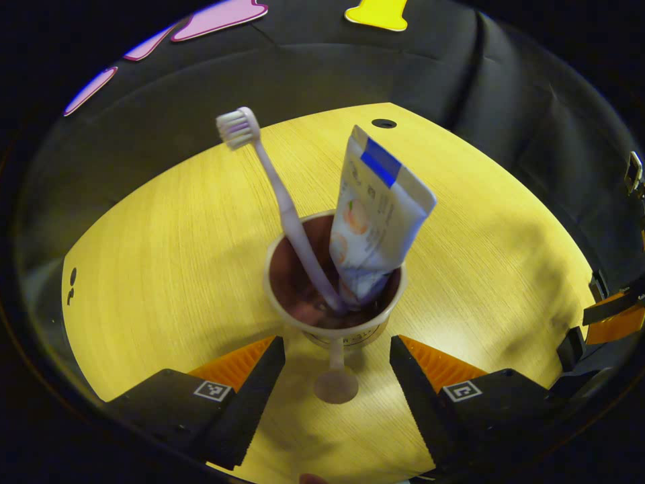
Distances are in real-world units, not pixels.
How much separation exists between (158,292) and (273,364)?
20.5 centimetres

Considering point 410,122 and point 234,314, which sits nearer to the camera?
point 234,314

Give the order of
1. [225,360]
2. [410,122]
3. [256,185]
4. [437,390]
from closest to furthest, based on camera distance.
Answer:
[437,390] → [225,360] → [256,185] → [410,122]

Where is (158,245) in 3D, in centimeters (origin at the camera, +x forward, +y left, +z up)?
(24.7, 24.0, -0.3)

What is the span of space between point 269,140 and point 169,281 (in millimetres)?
319

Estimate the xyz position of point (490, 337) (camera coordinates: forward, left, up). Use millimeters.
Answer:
(154, -175, -114)

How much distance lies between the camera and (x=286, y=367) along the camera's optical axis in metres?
0.164

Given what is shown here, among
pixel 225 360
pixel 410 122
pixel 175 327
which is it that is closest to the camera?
pixel 225 360

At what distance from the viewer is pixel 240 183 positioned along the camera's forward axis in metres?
0.302

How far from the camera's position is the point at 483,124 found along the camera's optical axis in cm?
40.3

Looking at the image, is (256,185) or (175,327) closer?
(175,327)

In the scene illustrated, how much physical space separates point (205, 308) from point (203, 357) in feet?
0.207

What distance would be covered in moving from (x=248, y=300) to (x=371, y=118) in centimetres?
44.9

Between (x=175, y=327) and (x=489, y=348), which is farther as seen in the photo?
(x=175, y=327)

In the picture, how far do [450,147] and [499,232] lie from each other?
219 millimetres

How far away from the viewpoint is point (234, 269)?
21.8 cm

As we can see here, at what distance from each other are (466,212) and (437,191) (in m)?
0.053

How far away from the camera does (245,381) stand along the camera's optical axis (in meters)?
0.079

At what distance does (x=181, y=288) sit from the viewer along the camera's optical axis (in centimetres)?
21.1

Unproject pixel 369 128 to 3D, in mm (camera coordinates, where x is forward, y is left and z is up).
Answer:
(360, -88, 255)

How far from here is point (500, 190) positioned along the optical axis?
0.258 metres

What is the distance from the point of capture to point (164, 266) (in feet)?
0.746

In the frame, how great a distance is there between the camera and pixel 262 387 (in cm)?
8.8
